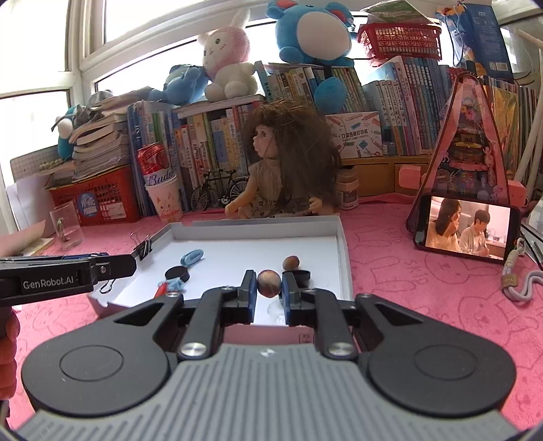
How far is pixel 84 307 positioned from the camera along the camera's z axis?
0.27 meters

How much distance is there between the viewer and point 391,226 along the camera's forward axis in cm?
39.2

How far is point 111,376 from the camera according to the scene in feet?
0.13

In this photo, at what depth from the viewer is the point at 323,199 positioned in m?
0.43

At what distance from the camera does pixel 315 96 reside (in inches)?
19.51

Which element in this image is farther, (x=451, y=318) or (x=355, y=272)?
(x=355, y=272)

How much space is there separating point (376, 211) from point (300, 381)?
46.2 cm

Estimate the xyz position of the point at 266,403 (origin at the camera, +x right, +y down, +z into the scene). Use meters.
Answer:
(0.000, 0.036, 0.039)

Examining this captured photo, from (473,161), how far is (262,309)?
34.8cm

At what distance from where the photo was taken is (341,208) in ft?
1.59

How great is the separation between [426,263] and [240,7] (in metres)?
0.77

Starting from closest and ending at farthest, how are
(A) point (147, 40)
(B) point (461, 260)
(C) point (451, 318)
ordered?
(C) point (451, 318)
(B) point (461, 260)
(A) point (147, 40)

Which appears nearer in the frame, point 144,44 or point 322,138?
point 322,138

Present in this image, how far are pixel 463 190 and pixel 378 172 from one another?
221 millimetres

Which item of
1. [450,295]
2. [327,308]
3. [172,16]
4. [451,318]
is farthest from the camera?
[172,16]

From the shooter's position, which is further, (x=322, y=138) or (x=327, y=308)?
(x=322, y=138)

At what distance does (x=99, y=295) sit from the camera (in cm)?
25.1

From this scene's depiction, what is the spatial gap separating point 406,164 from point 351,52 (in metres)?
0.33

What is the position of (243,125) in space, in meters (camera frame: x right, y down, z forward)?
(-0.057, -0.207, 0.552)

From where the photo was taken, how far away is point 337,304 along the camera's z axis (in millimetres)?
83

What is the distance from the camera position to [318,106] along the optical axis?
0.50 meters

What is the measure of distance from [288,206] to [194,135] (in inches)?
11.78

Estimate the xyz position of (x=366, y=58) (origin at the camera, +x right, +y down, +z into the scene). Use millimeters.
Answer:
(254, -411, 533)
